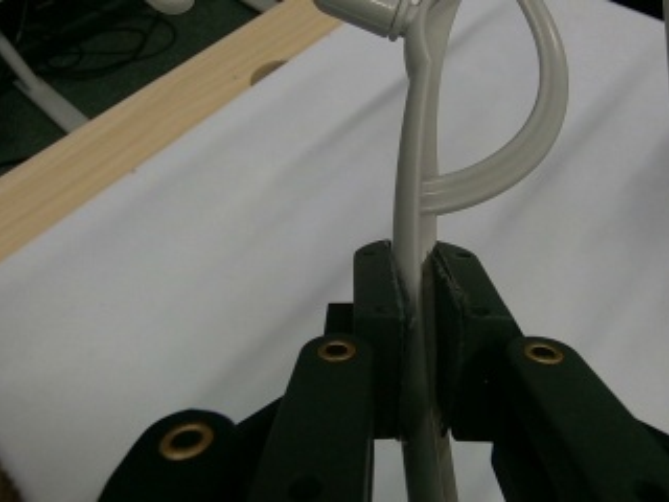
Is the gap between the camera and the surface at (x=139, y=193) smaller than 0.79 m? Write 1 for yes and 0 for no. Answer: 1
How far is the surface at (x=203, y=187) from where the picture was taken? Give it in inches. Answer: Its depth is about 12.8 in.
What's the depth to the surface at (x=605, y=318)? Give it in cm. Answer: About 24.2 cm from the camera.
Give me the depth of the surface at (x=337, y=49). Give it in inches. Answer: About 15.4 in from the camera.
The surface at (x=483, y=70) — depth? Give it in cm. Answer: The depth is 35.8 cm.
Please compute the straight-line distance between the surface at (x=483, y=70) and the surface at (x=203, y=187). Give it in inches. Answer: It's about 9.4 in.
